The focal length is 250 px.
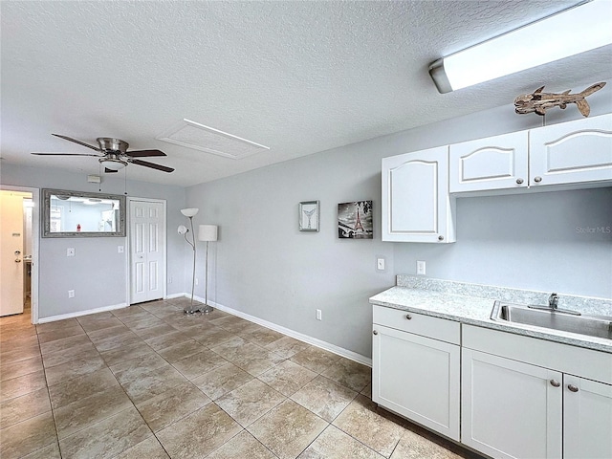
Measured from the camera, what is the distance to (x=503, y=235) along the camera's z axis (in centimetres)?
192

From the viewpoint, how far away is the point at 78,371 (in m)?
2.54

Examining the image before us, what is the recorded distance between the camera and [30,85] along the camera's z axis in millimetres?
1632

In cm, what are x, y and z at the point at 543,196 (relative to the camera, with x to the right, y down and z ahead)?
(169, -23, 177)

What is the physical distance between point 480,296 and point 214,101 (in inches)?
101

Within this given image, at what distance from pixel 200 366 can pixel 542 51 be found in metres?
3.65

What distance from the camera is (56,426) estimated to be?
6.00 ft

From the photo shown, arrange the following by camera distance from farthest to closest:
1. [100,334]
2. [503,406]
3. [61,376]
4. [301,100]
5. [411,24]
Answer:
[100,334] → [61,376] → [301,100] → [503,406] → [411,24]

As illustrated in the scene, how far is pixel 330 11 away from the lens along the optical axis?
1.12 meters

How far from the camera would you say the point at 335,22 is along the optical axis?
1178 mm

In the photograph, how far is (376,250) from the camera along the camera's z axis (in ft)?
8.50

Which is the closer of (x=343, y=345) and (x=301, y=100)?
(x=301, y=100)

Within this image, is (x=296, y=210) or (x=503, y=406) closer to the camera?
(x=503, y=406)

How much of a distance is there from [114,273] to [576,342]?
5.88m

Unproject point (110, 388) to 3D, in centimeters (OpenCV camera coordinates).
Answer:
(-178, 145, 227)

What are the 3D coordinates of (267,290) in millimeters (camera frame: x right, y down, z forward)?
(-574, 900, 3699)

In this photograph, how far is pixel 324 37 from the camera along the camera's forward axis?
127cm

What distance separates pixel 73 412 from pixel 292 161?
321 cm

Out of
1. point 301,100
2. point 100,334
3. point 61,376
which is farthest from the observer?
point 100,334

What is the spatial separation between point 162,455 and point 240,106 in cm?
247

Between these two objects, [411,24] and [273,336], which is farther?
[273,336]

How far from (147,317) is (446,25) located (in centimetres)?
502

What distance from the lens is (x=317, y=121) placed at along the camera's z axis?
2.23 meters
